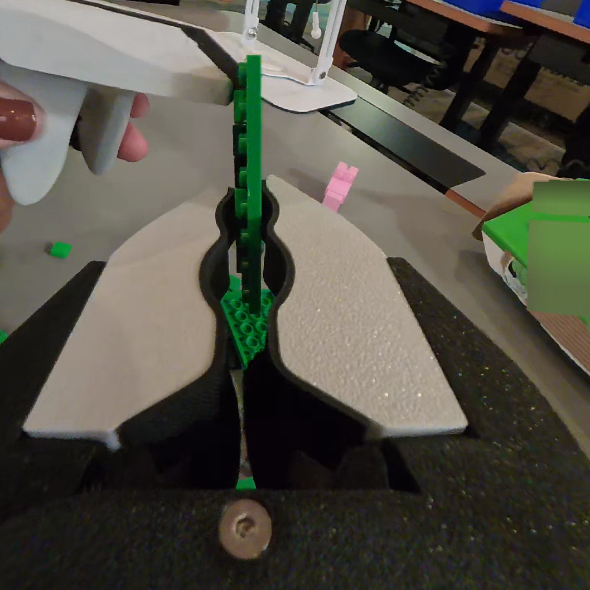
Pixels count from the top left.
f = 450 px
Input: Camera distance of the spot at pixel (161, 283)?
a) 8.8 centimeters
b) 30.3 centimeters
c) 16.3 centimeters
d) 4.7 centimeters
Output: a
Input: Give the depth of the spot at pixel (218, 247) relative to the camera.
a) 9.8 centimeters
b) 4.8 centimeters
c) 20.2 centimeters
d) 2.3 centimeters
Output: a
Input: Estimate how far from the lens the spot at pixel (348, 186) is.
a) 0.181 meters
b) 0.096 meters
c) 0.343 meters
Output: c
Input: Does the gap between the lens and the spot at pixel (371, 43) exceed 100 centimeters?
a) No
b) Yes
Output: b
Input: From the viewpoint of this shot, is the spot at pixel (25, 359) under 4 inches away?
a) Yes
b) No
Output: a
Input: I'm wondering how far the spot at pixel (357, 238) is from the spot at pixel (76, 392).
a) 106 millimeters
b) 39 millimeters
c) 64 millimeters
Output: c
